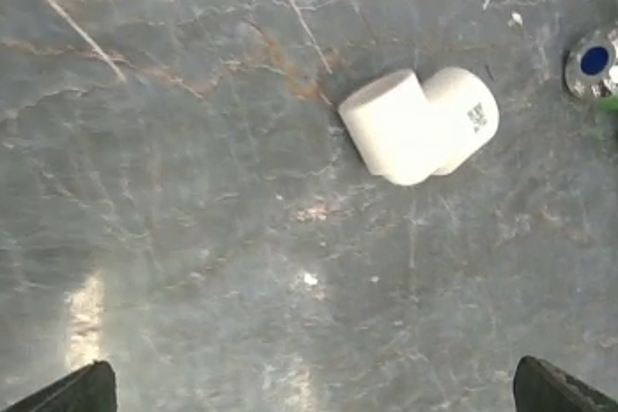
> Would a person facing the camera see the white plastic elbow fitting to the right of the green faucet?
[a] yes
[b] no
[a] yes
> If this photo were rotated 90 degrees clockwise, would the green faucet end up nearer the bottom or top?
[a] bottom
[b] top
[a] bottom
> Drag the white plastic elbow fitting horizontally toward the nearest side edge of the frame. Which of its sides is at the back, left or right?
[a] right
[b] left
[b] left
